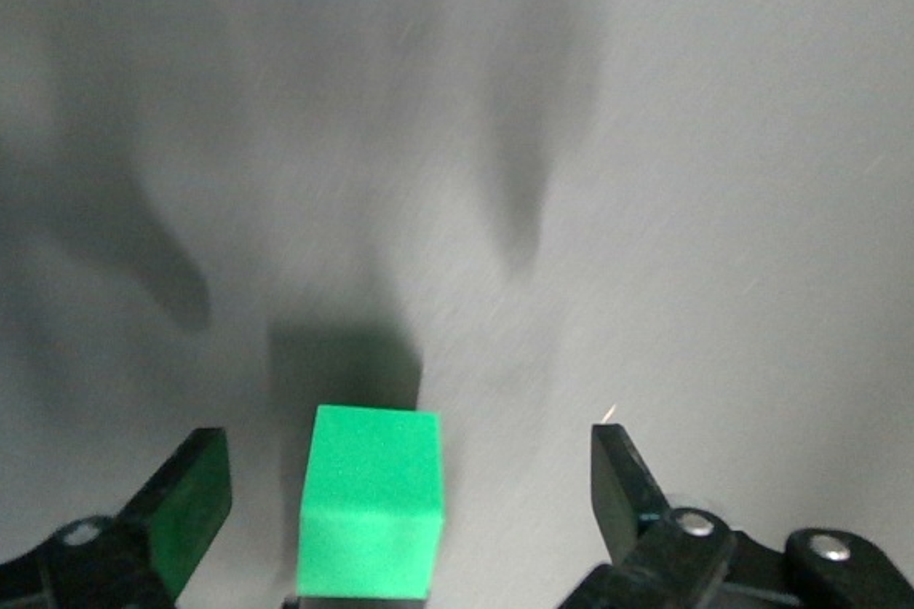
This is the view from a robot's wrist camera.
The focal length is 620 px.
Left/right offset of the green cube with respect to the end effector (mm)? 10 left
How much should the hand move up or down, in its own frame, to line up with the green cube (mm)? 3 down
